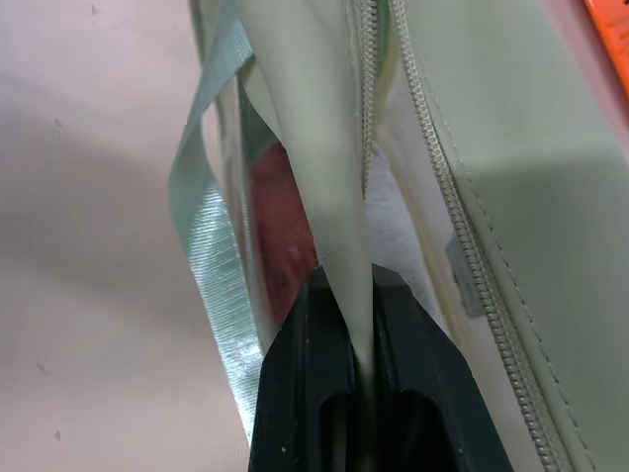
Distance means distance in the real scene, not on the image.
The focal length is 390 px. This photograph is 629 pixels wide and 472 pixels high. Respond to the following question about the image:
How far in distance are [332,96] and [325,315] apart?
3.8 cm

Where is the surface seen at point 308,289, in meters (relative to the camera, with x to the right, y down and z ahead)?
(-0.001, 0.010, 0.071)

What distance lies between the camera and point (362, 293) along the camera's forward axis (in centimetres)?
6.8

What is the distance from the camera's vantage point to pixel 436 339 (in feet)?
0.214

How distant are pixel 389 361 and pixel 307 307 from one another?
16mm

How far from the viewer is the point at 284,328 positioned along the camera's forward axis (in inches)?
2.66

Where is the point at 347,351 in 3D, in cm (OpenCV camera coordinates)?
(0.5, 1.8, 6.2)

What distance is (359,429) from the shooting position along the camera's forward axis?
6.4cm

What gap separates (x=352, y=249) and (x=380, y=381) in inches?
0.87

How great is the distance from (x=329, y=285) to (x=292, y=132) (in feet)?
0.092

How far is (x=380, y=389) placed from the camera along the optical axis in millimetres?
64

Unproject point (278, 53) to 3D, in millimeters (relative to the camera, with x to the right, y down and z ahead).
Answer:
(-6, -32, 68)

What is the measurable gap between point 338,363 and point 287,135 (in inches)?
1.54

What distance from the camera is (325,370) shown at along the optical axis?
2.34 inches

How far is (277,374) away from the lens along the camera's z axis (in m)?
0.061

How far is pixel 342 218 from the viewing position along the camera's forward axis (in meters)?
0.068

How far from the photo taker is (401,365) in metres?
0.060
